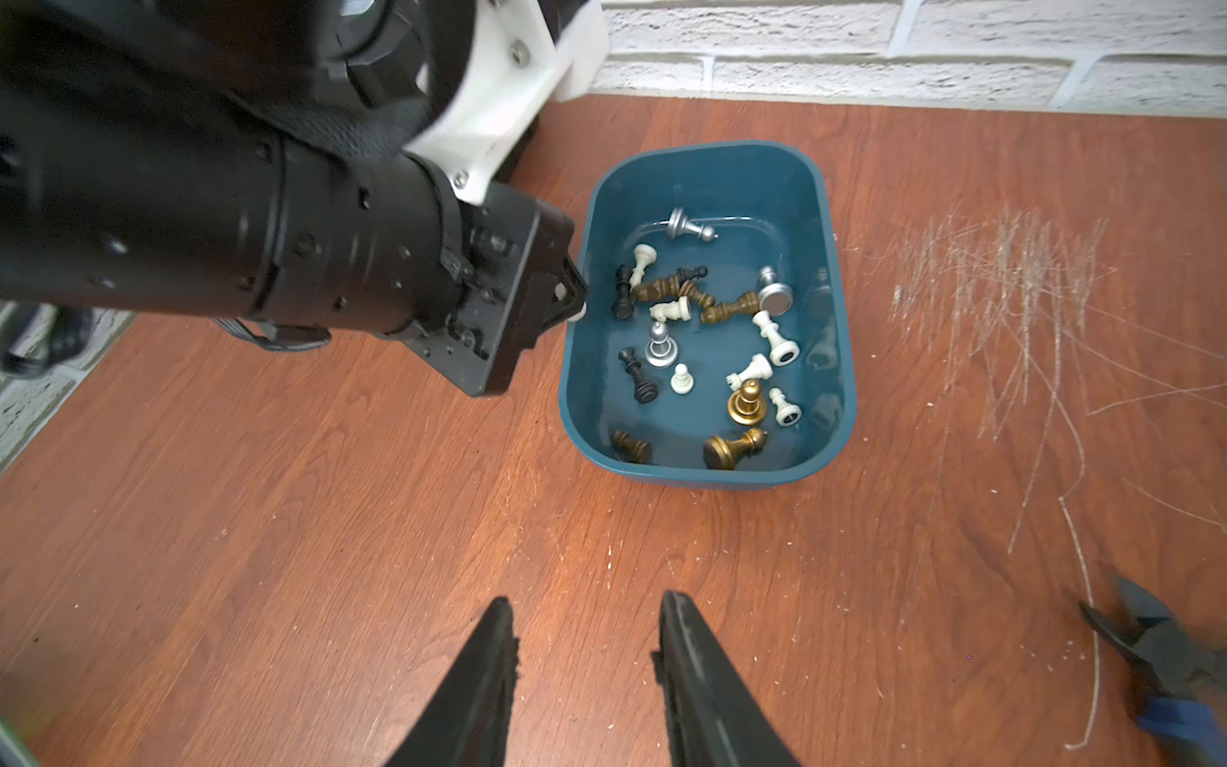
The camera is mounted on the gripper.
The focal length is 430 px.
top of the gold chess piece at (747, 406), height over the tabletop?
2.3 centimetres.
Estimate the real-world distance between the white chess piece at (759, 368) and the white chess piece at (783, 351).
2.0 centimetres.
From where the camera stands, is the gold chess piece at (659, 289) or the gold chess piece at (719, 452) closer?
The gold chess piece at (719, 452).
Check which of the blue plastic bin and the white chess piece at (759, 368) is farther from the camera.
The blue plastic bin.
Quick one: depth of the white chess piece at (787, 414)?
28.4 centimetres.
